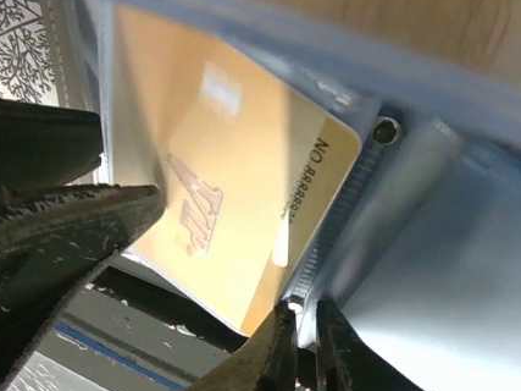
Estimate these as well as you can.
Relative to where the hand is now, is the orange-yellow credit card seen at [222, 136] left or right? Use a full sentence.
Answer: From the hand's current position, the orange-yellow credit card seen at [222, 136] is to the left.
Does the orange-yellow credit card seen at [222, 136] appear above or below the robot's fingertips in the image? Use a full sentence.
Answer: In the image, the orange-yellow credit card seen at [222, 136] is above the robot's fingertips.
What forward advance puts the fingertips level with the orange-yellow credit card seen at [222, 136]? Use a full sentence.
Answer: The gripper's remaining advance to be level with the orange-yellow credit card seen at [222, 136] is 0.005 m.
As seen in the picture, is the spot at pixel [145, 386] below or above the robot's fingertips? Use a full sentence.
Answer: In the picture, the spot at pixel [145, 386] is below the robot's fingertips.
